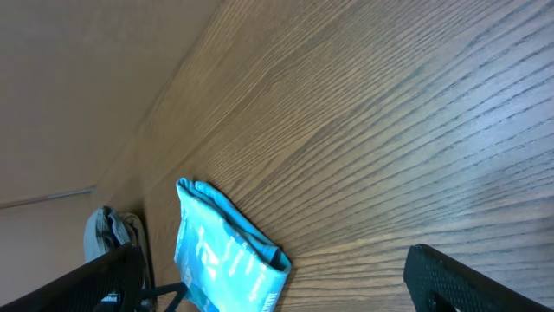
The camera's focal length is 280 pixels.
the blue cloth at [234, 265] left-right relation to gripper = left
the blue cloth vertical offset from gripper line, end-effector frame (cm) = 20.6 down
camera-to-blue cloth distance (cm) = 35.8
